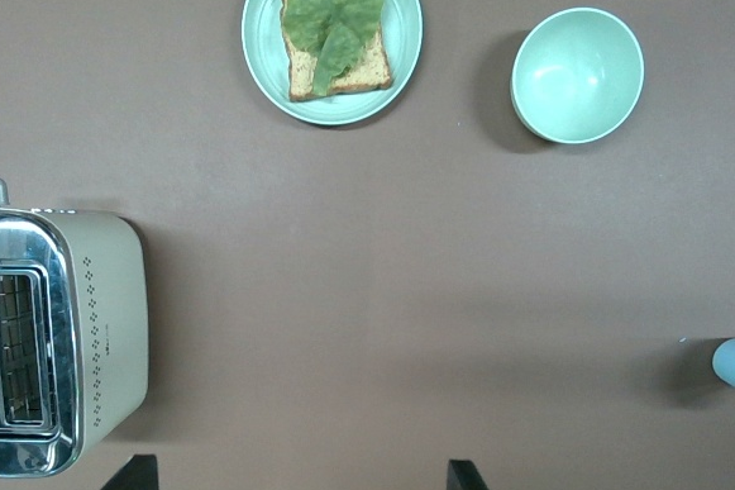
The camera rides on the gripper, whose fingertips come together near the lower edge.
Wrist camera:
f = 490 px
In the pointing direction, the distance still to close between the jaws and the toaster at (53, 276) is 10.7 in.
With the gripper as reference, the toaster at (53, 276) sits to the left.
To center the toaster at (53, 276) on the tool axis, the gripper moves 9.3 in to the left and 2.3 in up.
